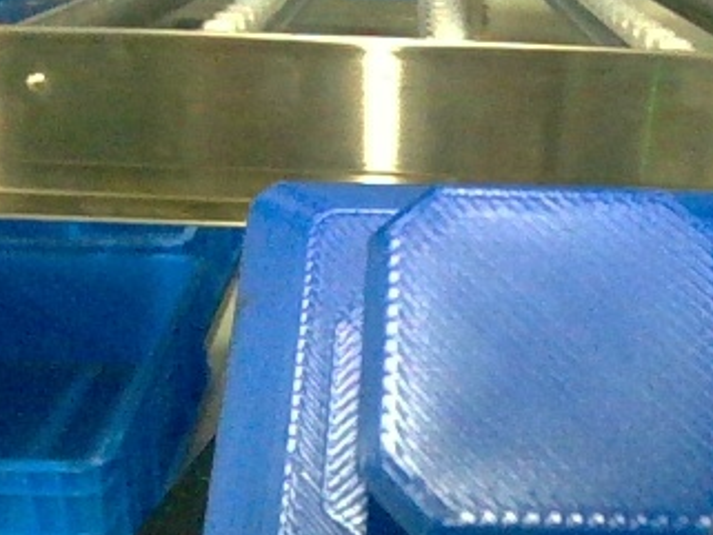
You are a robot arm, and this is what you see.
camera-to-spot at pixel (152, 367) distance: 88.9 cm
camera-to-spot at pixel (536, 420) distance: 6.1 cm
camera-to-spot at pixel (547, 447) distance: 6.0 cm
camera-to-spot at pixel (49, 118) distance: 44.9 cm
